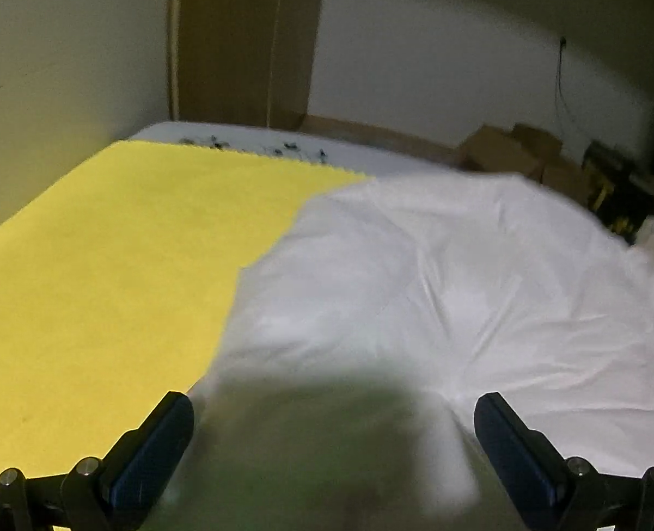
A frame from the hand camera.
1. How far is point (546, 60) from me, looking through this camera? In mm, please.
Approx. 1136mm
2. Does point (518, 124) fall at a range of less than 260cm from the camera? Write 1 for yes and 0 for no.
1
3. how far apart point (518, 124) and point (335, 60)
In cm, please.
Approx. 93.9cm
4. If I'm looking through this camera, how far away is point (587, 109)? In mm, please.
Approx. 1182mm
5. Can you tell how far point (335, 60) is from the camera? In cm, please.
Approx. 147.8cm
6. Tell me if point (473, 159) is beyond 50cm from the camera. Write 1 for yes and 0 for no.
1
